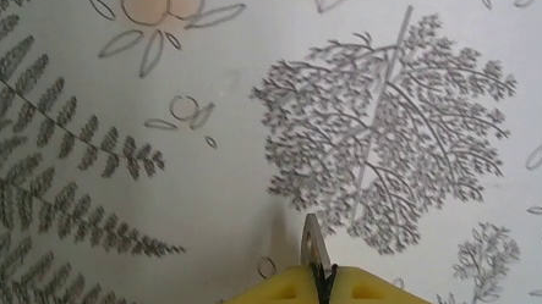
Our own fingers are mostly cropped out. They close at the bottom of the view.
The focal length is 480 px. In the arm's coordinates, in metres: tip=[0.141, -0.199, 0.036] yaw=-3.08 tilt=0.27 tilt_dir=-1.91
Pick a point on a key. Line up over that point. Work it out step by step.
Key: at (312, 244)
Where the gripper would land: (313, 245)
Offset right in the image ~ -0.001 m
Offset up in the image ~ 0.001 m
Image right, in the arm's axes = (cos(yaw), sin(yaw)) = (cos(-3.08), sin(-3.08)) = (-0.998, -0.062)
Image up, in the arm's axes = (-sin(yaw), cos(yaw)) = (0.062, -0.998)
Move = offset right * image right + offset up * image up = -0.001 * (-0.998, -0.062) + 0.001 * (0.062, -0.998) = (0.001, -0.001) m
Goal = tip + move = (0.141, -0.199) + (0.001, -0.001) = (0.142, -0.200) m
Length of the move = sqrt(0.001**2 + (-0.001)**2) = 0.001 m
Already lined up (within 0.02 m)? 0.001 < 0.02, so yes
